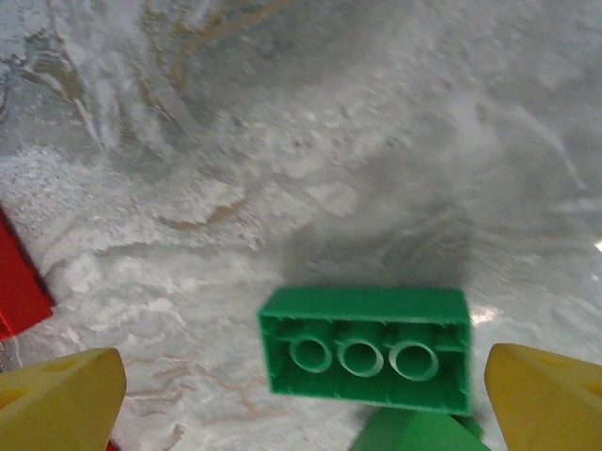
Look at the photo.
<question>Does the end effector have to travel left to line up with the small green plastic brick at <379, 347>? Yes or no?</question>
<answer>No</answer>
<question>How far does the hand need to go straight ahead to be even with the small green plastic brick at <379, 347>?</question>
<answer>16 mm</answer>
